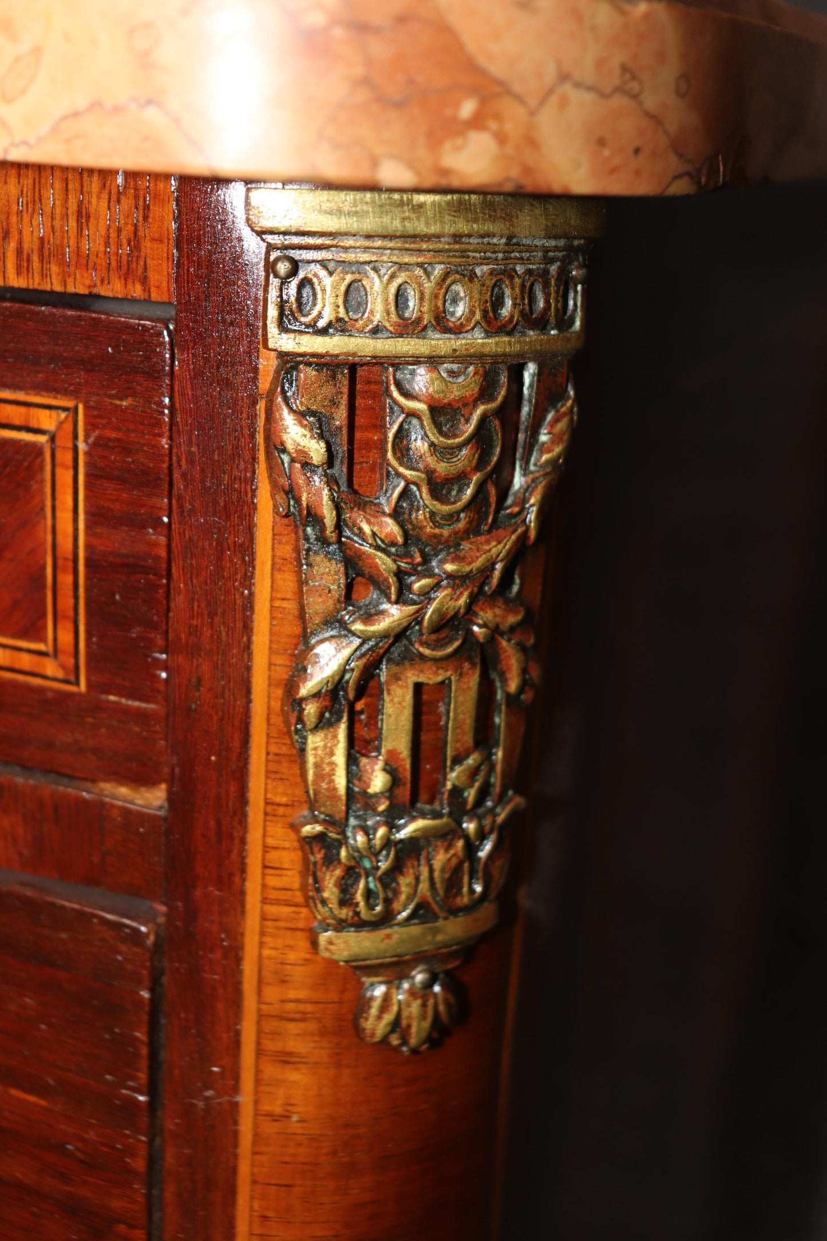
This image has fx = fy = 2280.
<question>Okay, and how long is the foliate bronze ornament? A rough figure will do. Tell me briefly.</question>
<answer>I'd put the foliate bronze ornament at 0.16 metres.</answer>
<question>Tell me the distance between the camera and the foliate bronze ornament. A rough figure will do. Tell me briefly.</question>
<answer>Estimated at 0.41 metres.</answer>
